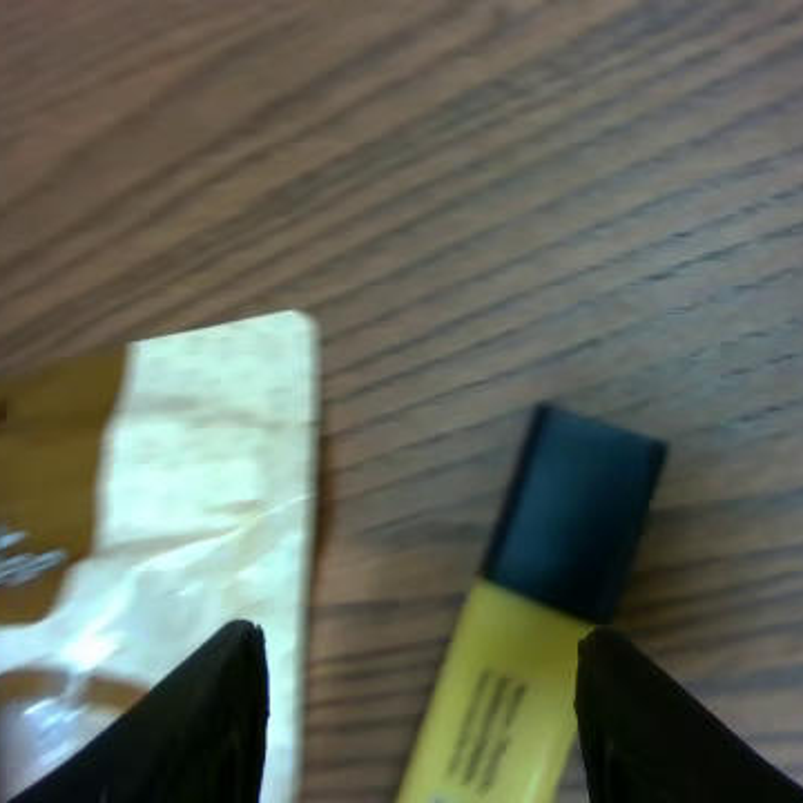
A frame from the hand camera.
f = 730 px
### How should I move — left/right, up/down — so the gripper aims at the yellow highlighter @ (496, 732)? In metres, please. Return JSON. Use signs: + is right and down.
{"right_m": 0.012, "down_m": 0.032}

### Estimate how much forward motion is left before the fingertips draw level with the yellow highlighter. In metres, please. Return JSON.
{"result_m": 0.017}

